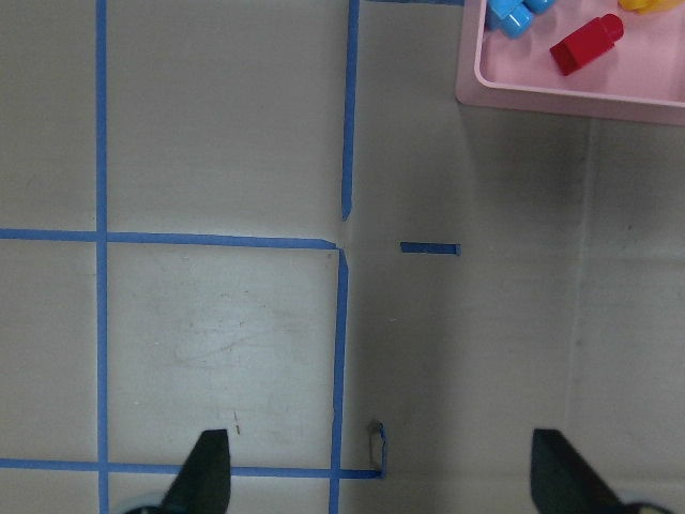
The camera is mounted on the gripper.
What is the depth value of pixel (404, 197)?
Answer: 494 millimeters
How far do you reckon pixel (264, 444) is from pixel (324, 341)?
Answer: 126 millimeters
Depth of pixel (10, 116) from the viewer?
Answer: 480 millimeters
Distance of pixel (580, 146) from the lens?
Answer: 492 millimeters
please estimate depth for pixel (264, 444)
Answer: 515 millimeters
